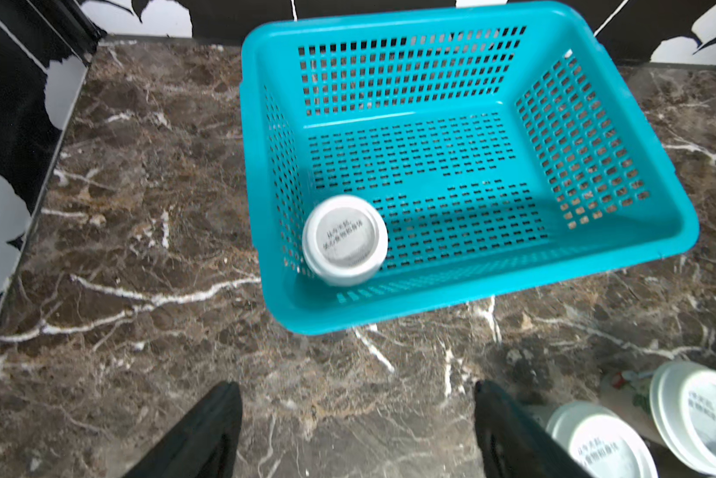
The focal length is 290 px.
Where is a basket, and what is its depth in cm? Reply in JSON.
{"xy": [481, 15], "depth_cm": 29.6}
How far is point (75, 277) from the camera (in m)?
0.288
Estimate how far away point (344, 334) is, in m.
0.290
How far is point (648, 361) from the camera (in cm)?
30.2
